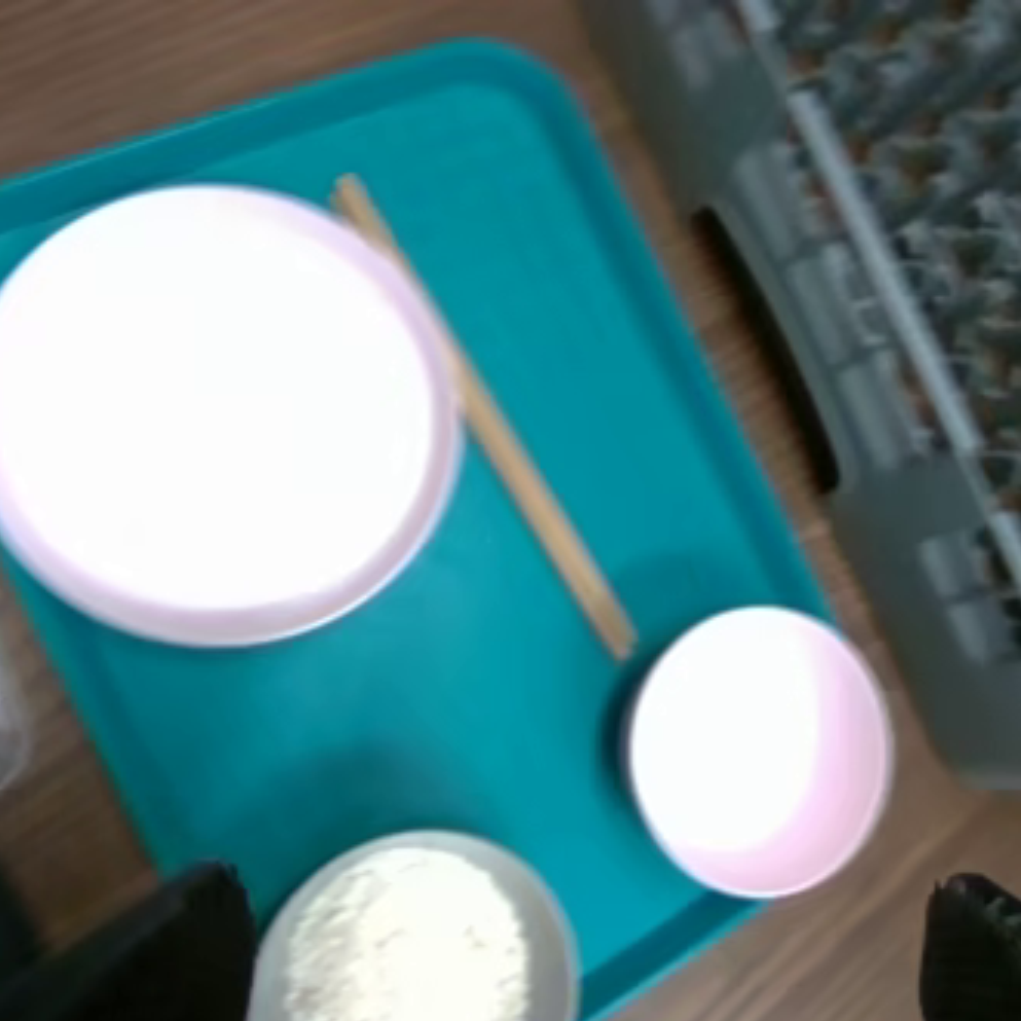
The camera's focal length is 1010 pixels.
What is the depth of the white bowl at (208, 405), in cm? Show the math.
Actual span ≈ 18.5 cm
Opposite edges: (209, 186), (209, 643)
Span in the image = 643 - 186 = 457 px
Depth = focal length * actual span / span in the image = 1010 * 18.5 / 457 = 40.9 cm
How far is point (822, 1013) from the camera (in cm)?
46.9
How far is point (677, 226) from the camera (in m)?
0.494
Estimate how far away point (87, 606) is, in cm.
37.4
